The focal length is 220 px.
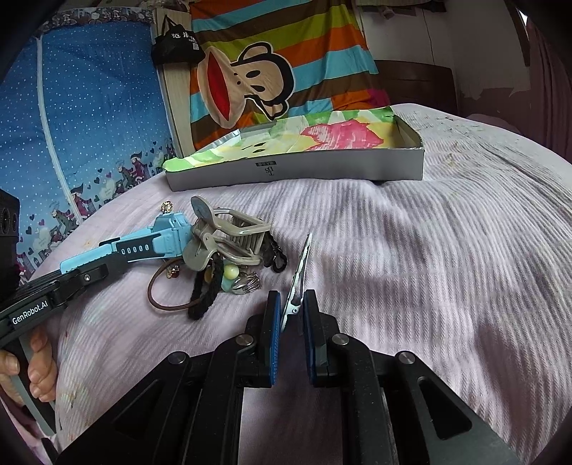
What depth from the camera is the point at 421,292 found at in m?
0.09

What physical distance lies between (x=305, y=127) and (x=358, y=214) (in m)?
0.32

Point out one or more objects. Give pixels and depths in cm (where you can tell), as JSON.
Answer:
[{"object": "hair ties", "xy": [196, 295]}, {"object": "silver hair clip", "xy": [300, 272], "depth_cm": 12.6}]

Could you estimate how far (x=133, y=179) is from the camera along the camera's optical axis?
83.2cm

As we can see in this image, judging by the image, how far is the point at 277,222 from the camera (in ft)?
0.56

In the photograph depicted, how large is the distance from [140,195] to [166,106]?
1196 mm

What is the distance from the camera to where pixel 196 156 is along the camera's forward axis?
357 millimetres

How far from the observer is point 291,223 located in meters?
0.17

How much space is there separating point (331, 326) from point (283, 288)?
0.05 meters

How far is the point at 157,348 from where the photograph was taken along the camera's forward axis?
10.3cm

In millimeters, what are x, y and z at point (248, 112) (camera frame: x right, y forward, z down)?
(-239, 1181, -797)

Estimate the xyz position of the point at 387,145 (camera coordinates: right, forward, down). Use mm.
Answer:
(146, 275, -139)

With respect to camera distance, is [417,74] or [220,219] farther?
[417,74]

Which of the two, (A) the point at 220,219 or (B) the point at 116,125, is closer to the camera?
(A) the point at 220,219

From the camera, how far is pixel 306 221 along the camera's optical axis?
165mm

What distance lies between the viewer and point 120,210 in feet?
0.79

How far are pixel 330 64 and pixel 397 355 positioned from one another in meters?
1.58

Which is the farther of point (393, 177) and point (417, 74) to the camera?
point (417, 74)
